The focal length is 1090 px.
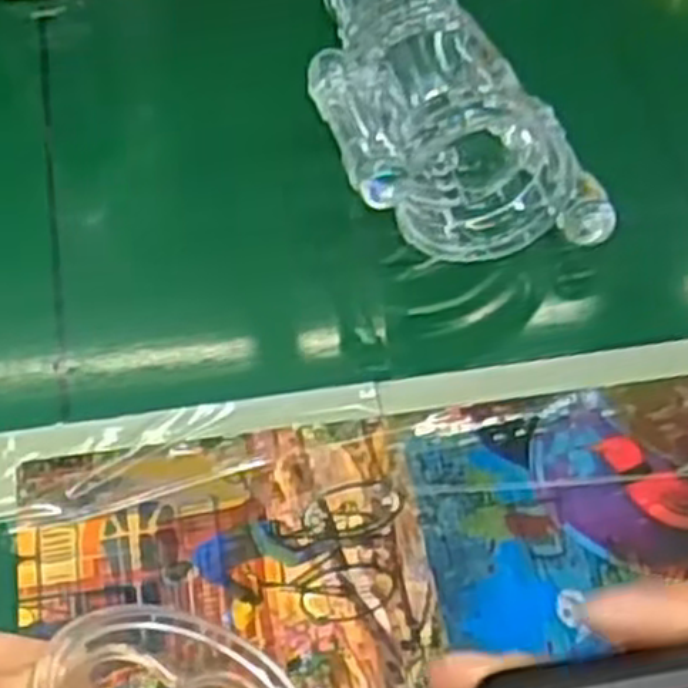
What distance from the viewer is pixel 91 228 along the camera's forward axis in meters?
0.773

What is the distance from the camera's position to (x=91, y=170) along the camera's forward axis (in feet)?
2.421

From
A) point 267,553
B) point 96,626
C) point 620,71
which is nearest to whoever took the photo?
point 96,626

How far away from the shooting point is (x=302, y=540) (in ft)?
1.359

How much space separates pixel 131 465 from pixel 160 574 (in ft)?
0.169

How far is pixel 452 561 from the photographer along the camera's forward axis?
41.2cm

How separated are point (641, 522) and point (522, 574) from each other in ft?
0.171

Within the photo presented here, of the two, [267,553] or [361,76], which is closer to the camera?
[267,553]

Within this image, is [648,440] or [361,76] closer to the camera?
[648,440]

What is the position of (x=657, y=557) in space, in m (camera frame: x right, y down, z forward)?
(0.118, 0.081, 0.415)

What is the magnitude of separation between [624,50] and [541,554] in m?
0.452

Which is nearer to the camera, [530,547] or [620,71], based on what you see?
[530,547]

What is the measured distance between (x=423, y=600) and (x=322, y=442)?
8.0 cm

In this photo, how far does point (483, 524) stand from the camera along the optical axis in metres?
0.420

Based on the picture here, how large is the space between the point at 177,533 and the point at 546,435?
154 mm

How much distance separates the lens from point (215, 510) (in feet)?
1.385

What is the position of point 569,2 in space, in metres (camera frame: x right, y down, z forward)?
(0.141, -0.214, 0.745)

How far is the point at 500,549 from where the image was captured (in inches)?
16.34

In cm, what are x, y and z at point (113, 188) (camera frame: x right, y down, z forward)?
(-16.2, -10.7, 76.9)

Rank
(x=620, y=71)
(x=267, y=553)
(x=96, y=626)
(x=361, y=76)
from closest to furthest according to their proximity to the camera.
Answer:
(x=96, y=626) → (x=267, y=553) → (x=361, y=76) → (x=620, y=71)

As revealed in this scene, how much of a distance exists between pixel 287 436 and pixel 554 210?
163 mm

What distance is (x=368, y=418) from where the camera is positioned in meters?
0.451

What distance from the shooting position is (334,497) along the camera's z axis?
427 millimetres
